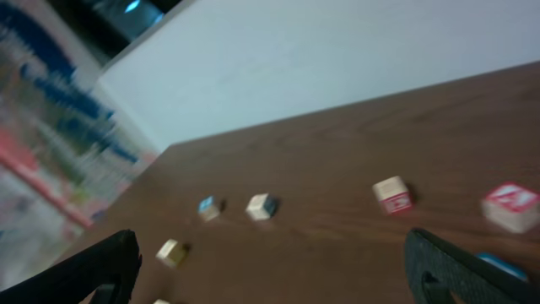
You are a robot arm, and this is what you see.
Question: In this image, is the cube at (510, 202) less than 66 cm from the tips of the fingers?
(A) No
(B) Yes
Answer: (B)

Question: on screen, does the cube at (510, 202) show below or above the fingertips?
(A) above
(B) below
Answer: (A)

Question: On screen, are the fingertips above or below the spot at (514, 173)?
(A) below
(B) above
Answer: (A)

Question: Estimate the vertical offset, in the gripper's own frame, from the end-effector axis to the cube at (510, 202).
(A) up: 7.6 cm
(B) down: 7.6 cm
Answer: (B)

